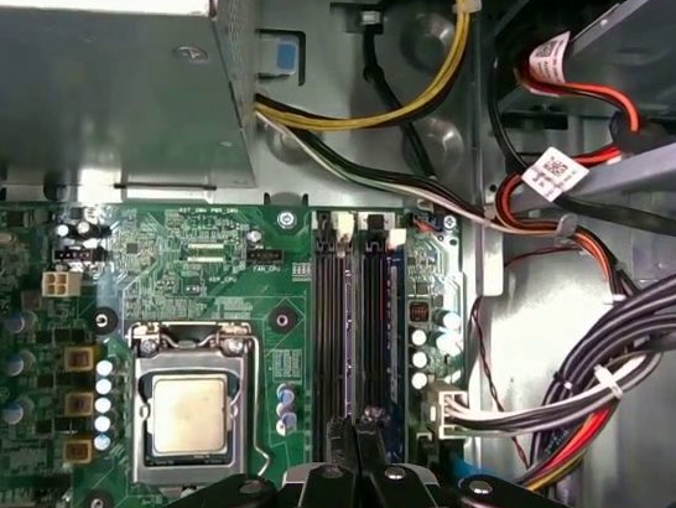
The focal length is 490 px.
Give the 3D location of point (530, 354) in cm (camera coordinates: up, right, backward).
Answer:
(-4.9, 9.4, -24.2)

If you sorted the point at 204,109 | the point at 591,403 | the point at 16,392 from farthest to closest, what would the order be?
1. the point at 16,392
2. the point at 591,403
3. the point at 204,109

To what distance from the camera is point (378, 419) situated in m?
0.208

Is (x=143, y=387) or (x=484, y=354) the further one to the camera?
(x=484, y=354)

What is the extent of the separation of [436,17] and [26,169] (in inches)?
7.61

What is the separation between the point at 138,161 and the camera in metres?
0.169

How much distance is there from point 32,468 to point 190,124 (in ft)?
0.541

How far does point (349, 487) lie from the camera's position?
104mm

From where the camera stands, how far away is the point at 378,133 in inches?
9.05

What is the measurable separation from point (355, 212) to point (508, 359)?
0.105 m

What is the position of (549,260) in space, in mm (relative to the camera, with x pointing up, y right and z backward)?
(-3, 104, -244)

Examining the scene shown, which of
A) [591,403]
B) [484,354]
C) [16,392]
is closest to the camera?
[591,403]

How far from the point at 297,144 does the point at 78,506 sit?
0.587ft

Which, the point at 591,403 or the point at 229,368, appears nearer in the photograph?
the point at 591,403

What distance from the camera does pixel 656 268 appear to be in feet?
0.607

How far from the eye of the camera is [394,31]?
9.25 inches

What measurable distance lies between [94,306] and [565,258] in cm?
22.0

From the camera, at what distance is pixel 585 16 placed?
16.4cm

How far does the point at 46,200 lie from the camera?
0.683 feet

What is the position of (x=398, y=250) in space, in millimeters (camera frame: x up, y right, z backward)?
(1, 24, -201)

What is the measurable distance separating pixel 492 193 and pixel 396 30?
91mm

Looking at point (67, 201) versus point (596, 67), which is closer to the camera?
point (596, 67)

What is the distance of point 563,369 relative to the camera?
0.182 m
